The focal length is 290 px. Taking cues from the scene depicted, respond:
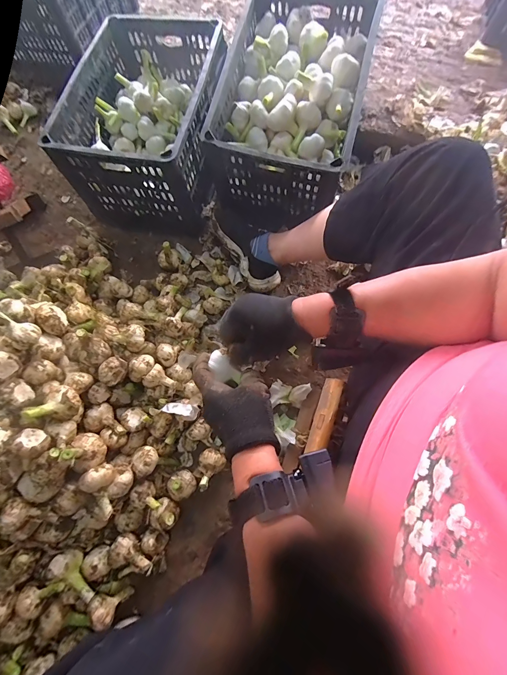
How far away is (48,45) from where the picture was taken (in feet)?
2.735

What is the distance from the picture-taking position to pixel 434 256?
382mm

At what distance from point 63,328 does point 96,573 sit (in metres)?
0.426

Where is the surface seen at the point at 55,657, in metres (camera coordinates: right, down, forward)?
(-0.320, 0.517, 0.467)

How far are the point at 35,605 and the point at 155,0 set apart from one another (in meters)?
1.749

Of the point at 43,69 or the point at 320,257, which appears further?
the point at 43,69

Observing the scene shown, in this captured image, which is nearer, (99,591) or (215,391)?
(215,391)

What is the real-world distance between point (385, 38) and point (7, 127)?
1.250 metres

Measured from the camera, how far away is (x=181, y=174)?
60.0 centimetres

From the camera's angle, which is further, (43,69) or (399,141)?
(43,69)

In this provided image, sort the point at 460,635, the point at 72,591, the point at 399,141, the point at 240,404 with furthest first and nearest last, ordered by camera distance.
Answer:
1. the point at 399,141
2. the point at 72,591
3. the point at 240,404
4. the point at 460,635

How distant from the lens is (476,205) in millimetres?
369

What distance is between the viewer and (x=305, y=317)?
32.7 centimetres

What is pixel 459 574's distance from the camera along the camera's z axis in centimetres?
13.2

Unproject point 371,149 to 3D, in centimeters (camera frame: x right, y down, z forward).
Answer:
(33.7, -53.6, 82.5)

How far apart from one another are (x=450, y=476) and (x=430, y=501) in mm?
23

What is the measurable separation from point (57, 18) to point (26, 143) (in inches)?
13.13

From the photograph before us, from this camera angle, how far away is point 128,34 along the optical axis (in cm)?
70.4

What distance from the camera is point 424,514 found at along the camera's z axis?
6.56 inches

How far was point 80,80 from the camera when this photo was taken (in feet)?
2.110

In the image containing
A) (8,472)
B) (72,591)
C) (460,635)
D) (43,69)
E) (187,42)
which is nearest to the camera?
(460,635)

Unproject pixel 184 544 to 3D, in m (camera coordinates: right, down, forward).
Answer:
(-0.129, 0.388, 0.542)

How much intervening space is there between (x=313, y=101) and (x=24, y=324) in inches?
27.64
